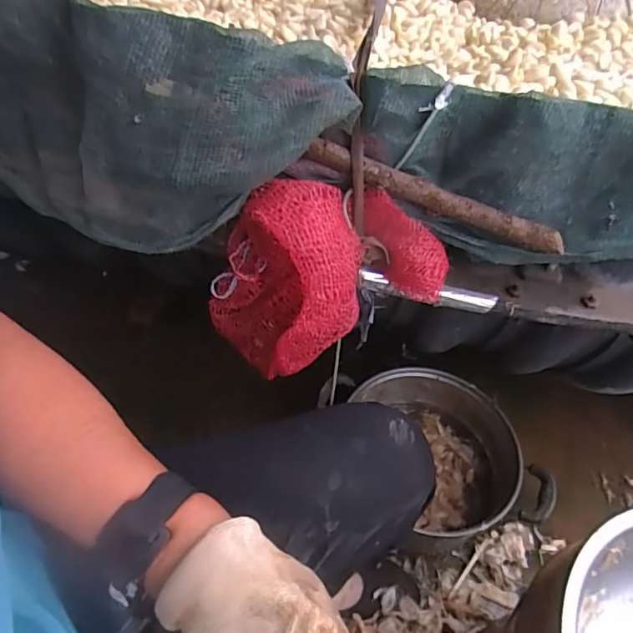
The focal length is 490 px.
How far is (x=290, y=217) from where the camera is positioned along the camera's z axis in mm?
442

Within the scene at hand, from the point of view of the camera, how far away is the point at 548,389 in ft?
3.41

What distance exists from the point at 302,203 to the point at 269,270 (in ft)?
0.30

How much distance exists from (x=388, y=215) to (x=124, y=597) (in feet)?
1.27

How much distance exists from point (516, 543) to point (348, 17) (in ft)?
2.83

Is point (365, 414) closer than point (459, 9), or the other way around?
point (365, 414)

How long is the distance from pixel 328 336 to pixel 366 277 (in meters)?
0.09

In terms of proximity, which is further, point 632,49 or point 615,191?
point 632,49

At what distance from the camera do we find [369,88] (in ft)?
1.51

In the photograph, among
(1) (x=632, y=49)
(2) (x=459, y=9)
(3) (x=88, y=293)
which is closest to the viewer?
(1) (x=632, y=49)

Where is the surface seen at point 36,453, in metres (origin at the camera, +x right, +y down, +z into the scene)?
(-0.165, 0.081, 0.291)

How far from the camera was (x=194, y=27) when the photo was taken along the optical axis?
0.46 metres

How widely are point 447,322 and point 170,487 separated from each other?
1.450 ft

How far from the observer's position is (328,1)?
80.5cm

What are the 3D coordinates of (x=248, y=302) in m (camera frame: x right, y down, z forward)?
(-0.073, -0.015, 0.526)

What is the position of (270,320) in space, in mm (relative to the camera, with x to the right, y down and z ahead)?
(-46, 4, 504)

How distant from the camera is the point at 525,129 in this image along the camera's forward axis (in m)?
0.45

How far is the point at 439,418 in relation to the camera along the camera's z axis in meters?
0.90

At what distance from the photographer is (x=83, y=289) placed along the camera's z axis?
1007 millimetres

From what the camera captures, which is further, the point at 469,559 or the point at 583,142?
the point at 469,559

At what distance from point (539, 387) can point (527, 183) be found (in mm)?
682

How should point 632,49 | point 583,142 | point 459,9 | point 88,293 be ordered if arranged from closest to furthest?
point 583,142, point 632,49, point 459,9, point 88,293

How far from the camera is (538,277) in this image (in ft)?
1.78
